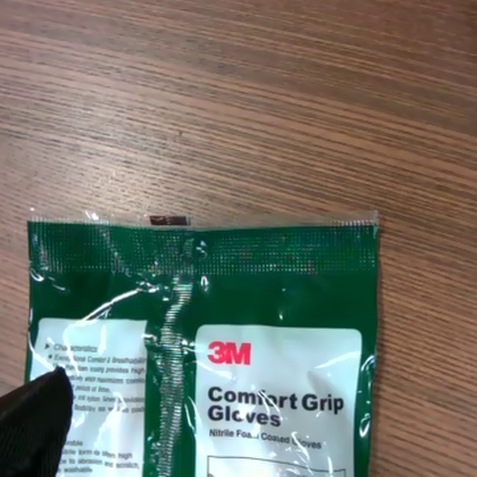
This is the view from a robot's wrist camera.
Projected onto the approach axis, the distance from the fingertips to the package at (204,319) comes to 2.4 inches.
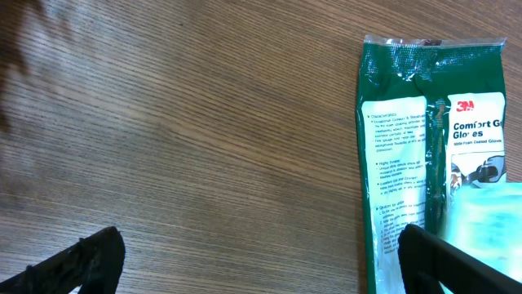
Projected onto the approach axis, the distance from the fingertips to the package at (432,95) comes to 5.1 inches.
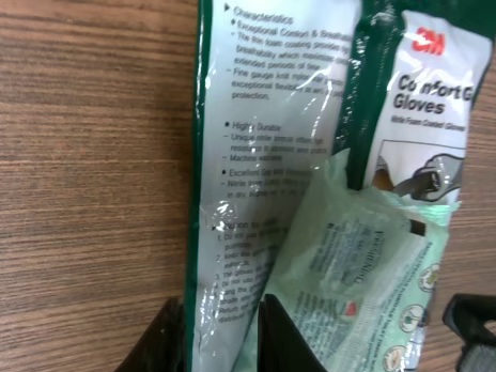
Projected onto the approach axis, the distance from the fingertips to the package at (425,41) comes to 2.6 inches.
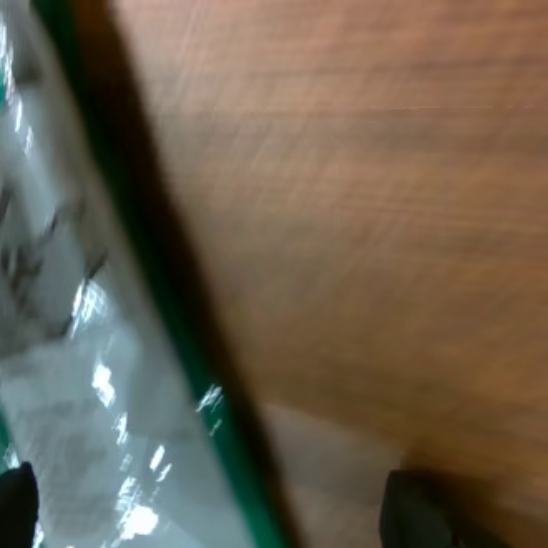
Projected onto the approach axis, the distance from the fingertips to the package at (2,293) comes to 1.5 inches.
